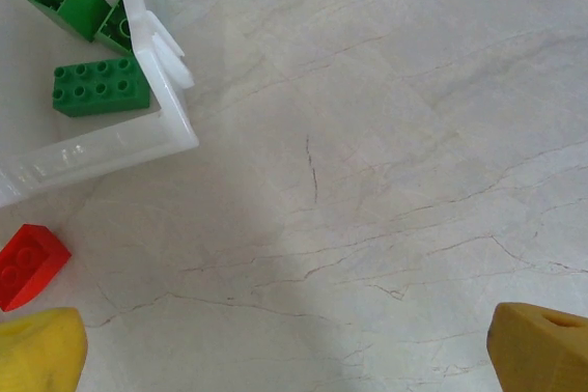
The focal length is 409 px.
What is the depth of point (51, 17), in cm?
28.6
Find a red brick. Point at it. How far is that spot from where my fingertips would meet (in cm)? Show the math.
Where the fingertips would meet: at (286, 328), depth ≈ 9.3 cm
Red brick: at (23, 264), depth ≈ 26.3 cm
Ahead = object depth - fingertip depth = 26.3 - 9.3 = 17.0 cm
Right of the fingertips ≈ -16.8 cm
Down from the fingertips ≈ 2.4 cm
Distance = √(ahead² + right² + down²) = √(17.0² + (-16.8)² + 2.4²) = 24.0 cm
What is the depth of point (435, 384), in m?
0.226
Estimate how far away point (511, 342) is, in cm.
8.6
